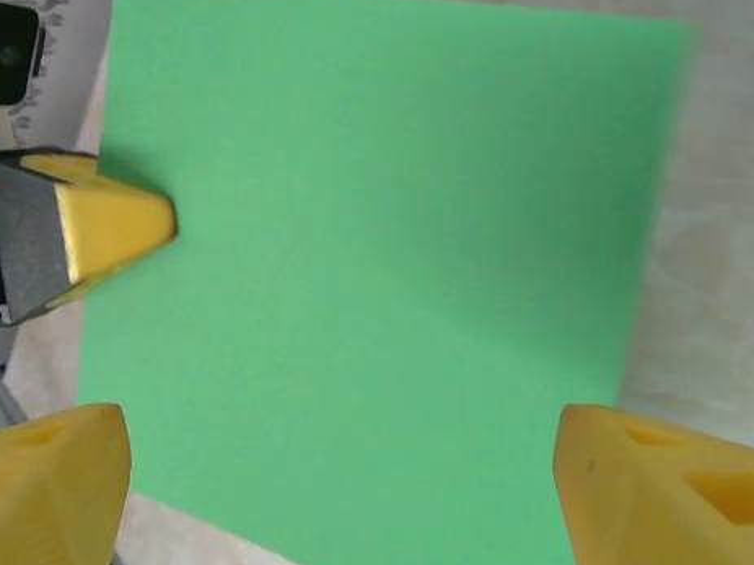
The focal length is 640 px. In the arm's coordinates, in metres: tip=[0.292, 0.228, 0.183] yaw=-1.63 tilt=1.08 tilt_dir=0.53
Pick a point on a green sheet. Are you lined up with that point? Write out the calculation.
Green sheet: pixel (409, 181)
Going straight down, the gripper lands at: (723, 440)
Offset right in the image ≈ -0.036 m
Offset up in the image ≈ 0.069 m
Image right, in the arm's axes = (cos(yaw), sin(yaw)) = (cos(-1.63), sin(-1.63)) = (-0.059, -0.998)
Image up, in the arm's axes = (-sin(yaw), cos(yaw)) = (0.998, -0.059)
Move = offset right × image right + offset up × image up = -0.036 × (-0.059, -0.998) + 0.069 × (0.998, -0.059) = (0.071, 0.032) m
New position = tip + move = (0.292, 0.228) + (0.071, 0.032) = (0.363, 0.260) m
Distance to move = √(0.071² + 0.032²) = 0.078 m
Lined up (within 0.02 m)? 0.078 ≥ 0.02, so no
